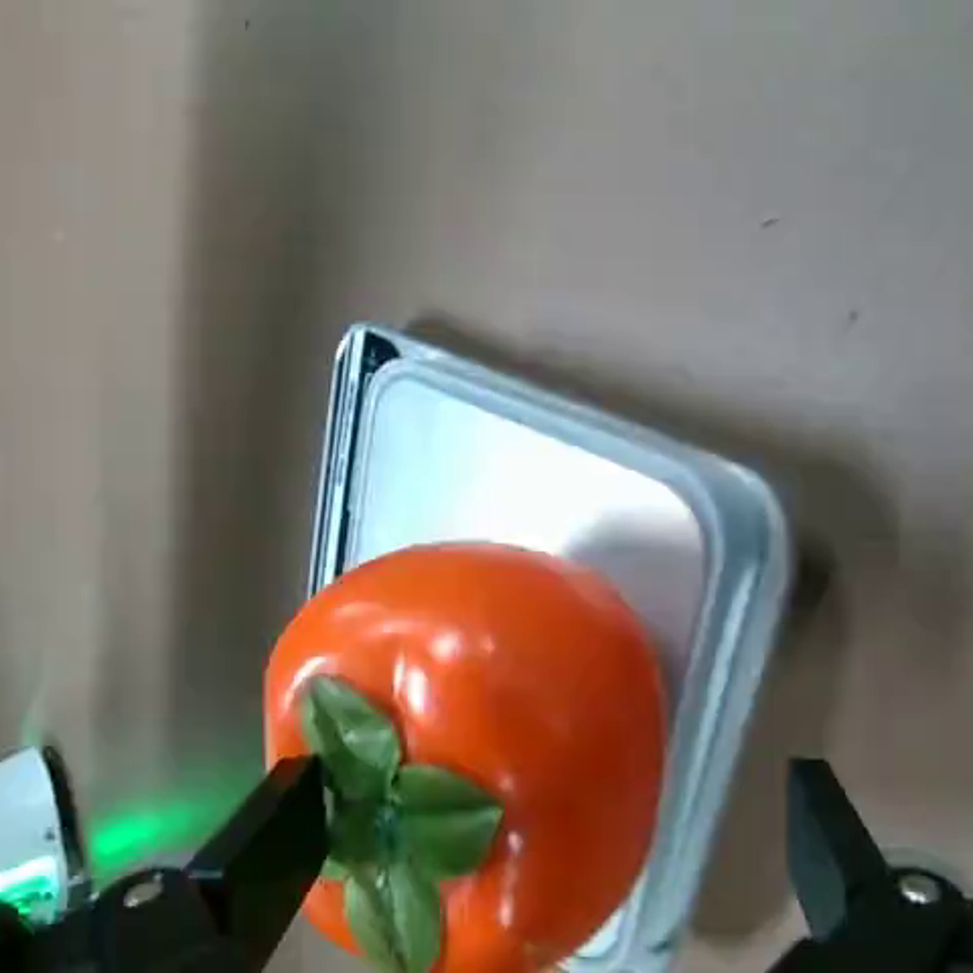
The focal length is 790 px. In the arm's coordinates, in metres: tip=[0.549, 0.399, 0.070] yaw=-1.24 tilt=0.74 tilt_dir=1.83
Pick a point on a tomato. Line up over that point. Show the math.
Tomato: at (493, 710)
Where the gripper would land: (561, 764)
Error right in the picture: about 0.003 m
Error up in the picture: about 0.017 m
Picture right, in the arm's axes = (cos(yaw), sin(yaw)) = (cos(-1.24), sin(-1.24)) = (0.325, -0.946)
Picture up, in the arm's axes = (-sin(yaw), cos(yaw)) = (0.946, 0.325)
Move = error right * picture right + error up * picture up = 0.003 * (0.325, -0.946) + 0.017 * (0.946, 0.325) = (0.017, 0.003) m
Target = tip + move = (0.549, 0.399) + (0.017, 0.003) = (0.566, 0.402) m
Distance to move = sqrt(0.017^2 + 0.003^2) = 0.017 m
Lined up before moving (within 0.02 m)? 0.017 < 0.02, so yes
